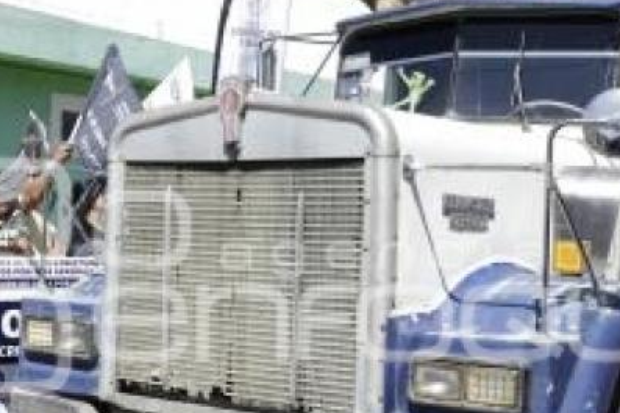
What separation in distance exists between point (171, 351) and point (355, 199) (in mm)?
1027

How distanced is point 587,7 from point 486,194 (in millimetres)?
1407

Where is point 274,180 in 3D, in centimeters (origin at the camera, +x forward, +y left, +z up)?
(439, 13, 10)

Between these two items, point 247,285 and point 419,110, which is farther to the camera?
point 419,110

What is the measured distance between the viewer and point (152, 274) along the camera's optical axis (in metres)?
4.71

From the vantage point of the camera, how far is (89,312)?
4.92 meters

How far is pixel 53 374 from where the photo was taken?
500 centimetres

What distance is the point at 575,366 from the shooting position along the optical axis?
12.5 ft

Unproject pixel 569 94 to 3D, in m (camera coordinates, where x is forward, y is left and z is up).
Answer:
(5.40, -1.17, 0.50)

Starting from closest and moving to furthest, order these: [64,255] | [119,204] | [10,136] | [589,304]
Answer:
[589,304] < [119,204] < [64,255] < [10,136]

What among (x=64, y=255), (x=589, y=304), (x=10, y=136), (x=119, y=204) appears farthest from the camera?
(x=10, y=136)

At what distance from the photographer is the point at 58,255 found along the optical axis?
24.9 feet

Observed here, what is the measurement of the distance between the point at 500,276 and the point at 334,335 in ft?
2.27

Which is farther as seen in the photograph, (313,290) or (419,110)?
(419,110)

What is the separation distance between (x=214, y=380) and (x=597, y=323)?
1456 mm

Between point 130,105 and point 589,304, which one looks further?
point 130,105

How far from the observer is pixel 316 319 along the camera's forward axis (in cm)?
423

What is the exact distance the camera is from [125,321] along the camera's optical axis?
4.79m

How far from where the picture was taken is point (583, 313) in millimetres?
3992

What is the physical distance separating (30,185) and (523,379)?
4.56 metres

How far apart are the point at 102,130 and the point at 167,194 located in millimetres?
3641

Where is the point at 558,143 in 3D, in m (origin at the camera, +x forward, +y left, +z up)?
(4.99, -1.04, 0.26)

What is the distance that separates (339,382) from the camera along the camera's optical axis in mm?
4140
